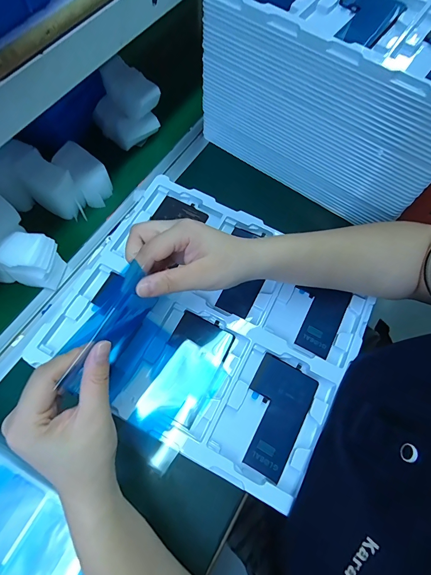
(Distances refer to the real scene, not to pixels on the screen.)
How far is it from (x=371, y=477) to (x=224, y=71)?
0.460m

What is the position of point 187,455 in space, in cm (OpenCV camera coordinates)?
(-2.8, 16.4, 31.2)

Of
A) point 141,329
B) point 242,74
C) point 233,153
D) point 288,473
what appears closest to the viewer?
point 288,473

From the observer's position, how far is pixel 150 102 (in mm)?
459

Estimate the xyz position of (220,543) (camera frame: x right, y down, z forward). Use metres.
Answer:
(0.005, 0.259, 0.323)

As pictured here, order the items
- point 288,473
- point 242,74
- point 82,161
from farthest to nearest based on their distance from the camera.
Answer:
point 82,161
point 242,74
point 288,473

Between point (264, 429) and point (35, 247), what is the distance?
1.053 feet

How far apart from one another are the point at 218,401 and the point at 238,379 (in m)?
0.032

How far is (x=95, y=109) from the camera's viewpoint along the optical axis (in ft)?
1.581

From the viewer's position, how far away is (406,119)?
32.6 cm

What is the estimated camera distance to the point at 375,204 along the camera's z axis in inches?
16.77

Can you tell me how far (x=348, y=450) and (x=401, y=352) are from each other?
96 mm

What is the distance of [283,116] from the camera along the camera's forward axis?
0.408m

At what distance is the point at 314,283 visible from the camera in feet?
1.157

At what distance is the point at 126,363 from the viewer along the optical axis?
34.3cm

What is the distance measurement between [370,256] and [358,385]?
13.5cm

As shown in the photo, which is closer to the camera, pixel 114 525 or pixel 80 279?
pixel 114 525

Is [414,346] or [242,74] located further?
[242,74]

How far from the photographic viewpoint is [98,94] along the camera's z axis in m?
0.466

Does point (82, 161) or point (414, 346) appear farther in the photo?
point (82, 161)

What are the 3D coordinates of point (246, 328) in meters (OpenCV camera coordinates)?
(0.034, 0.046, 0.359)

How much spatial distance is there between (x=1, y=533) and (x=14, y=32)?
16.67 inches

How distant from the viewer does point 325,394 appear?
0.343m
